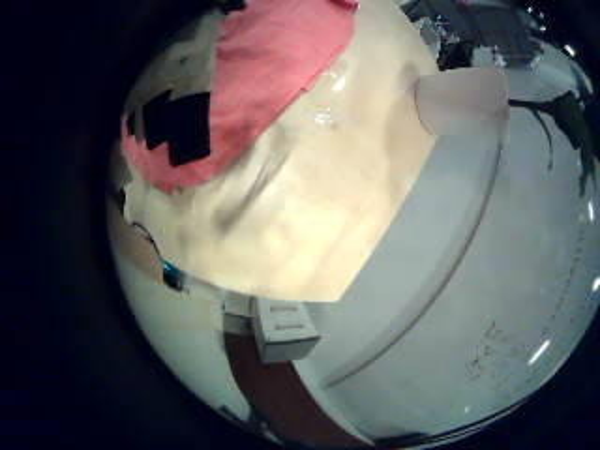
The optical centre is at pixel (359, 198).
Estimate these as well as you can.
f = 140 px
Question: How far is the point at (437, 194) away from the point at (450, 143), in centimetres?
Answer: 38

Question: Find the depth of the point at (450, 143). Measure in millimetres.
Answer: 799

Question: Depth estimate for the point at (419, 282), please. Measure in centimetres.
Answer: 62

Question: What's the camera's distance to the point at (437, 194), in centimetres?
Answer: 75

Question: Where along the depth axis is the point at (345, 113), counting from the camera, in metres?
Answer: 0.21

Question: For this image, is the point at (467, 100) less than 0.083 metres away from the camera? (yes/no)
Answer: No.

